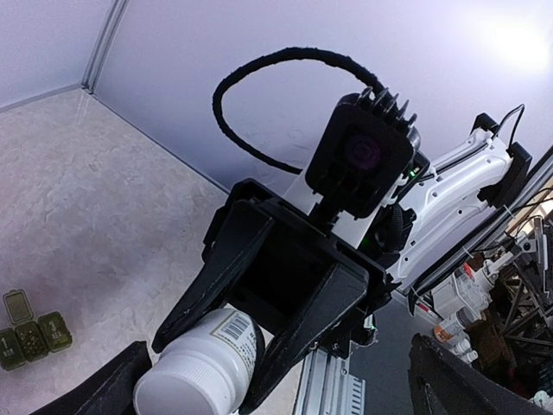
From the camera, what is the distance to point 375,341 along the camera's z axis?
0.553 m

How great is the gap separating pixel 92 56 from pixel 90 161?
1.155ft

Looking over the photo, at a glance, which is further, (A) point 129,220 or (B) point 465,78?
(B) point 465,78

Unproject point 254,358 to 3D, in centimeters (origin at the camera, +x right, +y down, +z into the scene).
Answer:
(-0.8, 5.5, 10.3)

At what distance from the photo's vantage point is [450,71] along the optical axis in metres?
0.495

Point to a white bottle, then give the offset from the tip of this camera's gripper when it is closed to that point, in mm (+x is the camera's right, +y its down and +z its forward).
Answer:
(197, 373), offset (-24, -3, -18)

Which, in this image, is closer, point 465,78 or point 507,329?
point 465,78

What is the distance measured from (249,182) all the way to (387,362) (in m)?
0.533

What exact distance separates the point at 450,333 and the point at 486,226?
0.290m

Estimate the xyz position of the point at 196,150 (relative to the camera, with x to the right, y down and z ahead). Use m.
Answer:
(-0.192, -0.138, 0.700)

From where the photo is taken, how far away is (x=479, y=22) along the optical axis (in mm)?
430

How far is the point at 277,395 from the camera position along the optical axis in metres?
0.365

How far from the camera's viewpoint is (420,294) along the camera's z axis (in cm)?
73.0

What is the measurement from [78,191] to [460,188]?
524 mm

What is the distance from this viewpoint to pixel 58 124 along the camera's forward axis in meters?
0.472

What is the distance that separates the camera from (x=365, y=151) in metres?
0.112

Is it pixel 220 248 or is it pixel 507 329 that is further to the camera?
pixel 507 329

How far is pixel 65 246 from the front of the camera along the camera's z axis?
0.338 m
